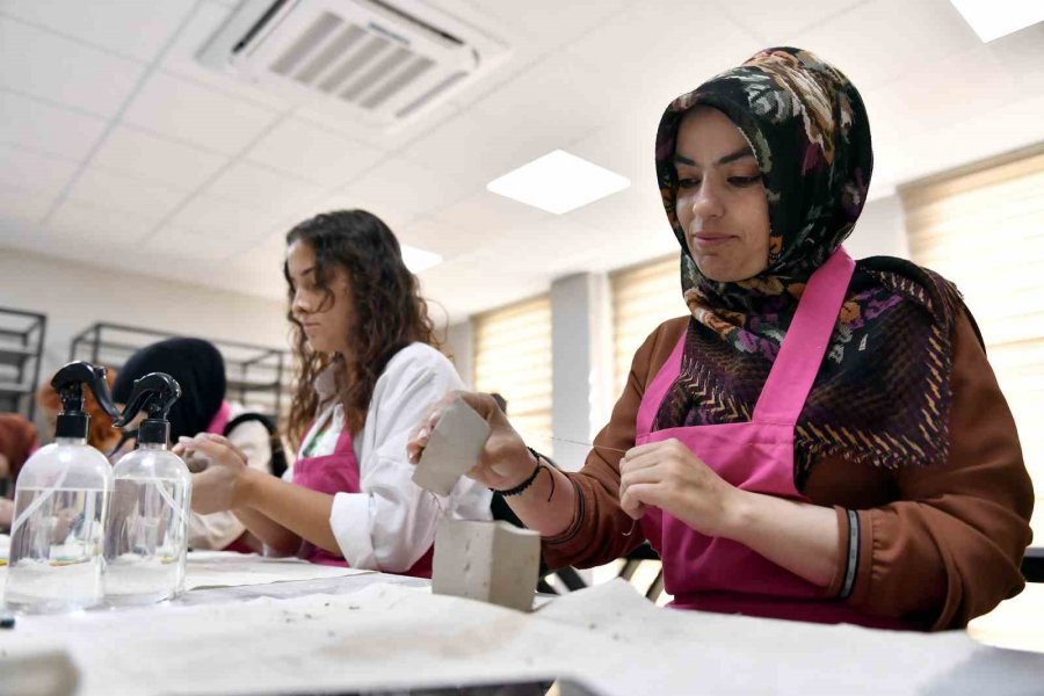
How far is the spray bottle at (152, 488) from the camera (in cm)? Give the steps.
Opposite edges: (159, 372), (141, 604)
Actual span ≈ 24.5 cm
Apparent span = sqrt((159 - 141)^2 + (604 - 372)^2) = 233 px
Focal length ≈ 740 px
Distance = focal length * actual span / apparent span = 740 * 24.5 / 233 = 77.8 cm
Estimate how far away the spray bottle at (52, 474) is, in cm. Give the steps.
Opposite edges: (74, 362), (53, 612)
Actual span ≈ 23.1 cm
Apparent span = sqrt((74 - 53)^2 + (612 - 362)^2) = 251 px
Distance = focal length * actual span / apparent span = 740 * 23.1 / 251 = 68.1 cm
